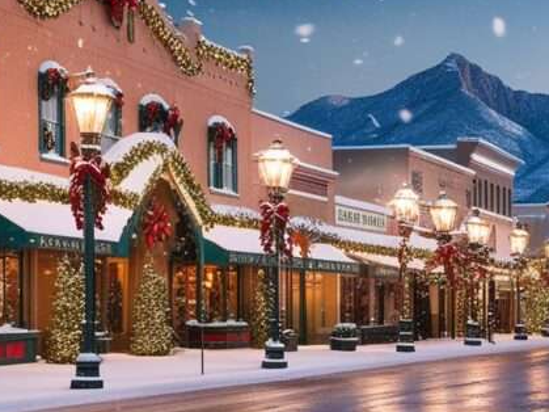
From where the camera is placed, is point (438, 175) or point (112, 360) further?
point (438, 175)

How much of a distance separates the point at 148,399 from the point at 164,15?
67.2 feet

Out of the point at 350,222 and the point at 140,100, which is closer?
the point at 140,100

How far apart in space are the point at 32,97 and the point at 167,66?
8225 millimetres

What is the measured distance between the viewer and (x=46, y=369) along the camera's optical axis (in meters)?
29.2

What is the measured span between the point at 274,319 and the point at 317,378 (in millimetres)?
2353

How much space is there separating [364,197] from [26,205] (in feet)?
114

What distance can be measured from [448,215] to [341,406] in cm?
2457

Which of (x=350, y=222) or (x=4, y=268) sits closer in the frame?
(x=4, y=268)

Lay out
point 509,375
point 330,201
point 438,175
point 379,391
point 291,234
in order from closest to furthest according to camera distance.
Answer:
point 379,391 → point 509,375 → point 291,234 → point 330,201 → point 438,175

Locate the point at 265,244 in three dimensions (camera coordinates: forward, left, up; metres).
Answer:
(32.52, 0.21, -0.88)

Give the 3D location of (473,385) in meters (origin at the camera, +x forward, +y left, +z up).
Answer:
(27.54, -3.76, -3.39)

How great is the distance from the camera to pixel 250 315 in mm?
44020

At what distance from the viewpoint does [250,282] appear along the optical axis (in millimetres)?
44329

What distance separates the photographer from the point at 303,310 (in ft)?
160

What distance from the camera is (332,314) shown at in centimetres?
5236

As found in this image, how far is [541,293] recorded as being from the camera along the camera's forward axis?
72.6 m

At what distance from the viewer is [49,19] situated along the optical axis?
111ft

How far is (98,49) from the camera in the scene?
1445 inches

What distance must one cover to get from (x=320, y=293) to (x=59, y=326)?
20698mm

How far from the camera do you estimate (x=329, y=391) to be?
2498cm

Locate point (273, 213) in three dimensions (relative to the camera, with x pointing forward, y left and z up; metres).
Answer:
(32.09, 0.03, -0.16)

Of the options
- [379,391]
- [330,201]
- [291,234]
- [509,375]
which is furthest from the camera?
[330,201]
